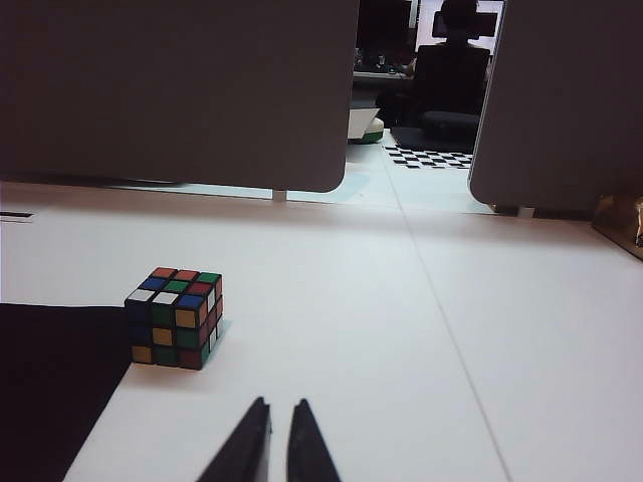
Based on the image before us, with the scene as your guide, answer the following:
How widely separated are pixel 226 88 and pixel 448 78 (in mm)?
2477

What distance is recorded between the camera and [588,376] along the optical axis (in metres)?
0.395

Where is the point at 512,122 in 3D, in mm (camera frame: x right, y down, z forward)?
(275, -175, 681)

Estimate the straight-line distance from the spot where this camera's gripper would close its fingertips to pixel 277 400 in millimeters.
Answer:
261

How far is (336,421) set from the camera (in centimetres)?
32.7

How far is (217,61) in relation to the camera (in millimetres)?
637

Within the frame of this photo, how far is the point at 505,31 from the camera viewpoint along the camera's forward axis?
2.052 feet

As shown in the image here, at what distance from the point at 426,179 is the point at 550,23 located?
0.368 metres

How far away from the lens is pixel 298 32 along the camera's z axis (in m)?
0.619

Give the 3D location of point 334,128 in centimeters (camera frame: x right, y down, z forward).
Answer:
(1.0, -16.6, 68.0)

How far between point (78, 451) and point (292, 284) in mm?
258

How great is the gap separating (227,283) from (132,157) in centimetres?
33.5

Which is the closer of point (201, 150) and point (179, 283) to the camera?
point (179, 283)

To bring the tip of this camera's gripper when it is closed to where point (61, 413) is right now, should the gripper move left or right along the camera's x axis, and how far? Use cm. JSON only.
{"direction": "left", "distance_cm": 17.2}

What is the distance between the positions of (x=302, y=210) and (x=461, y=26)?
8.639ft

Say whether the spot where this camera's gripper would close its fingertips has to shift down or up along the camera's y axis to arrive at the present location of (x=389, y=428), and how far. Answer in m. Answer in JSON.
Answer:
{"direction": "down", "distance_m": 0.097}

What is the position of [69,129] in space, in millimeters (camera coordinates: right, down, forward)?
(-384, -165, 686)

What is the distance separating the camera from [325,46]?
2.057 ft

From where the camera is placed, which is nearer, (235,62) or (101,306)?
(101,306)

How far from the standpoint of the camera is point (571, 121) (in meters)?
0.674

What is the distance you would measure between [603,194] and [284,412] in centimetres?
64.1

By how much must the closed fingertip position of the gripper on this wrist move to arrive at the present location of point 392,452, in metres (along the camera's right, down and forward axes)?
(0.052, 0.105, 0.210)

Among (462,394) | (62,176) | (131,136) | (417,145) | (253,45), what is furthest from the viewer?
(417,145)

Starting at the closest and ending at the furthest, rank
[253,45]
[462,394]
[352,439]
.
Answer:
[352,439]
[462,394]
[253,45]

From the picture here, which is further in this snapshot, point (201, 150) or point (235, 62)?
point (201, 150)

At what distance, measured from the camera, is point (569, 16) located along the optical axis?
1.998 ft

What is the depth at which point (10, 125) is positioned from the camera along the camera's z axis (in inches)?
26.95
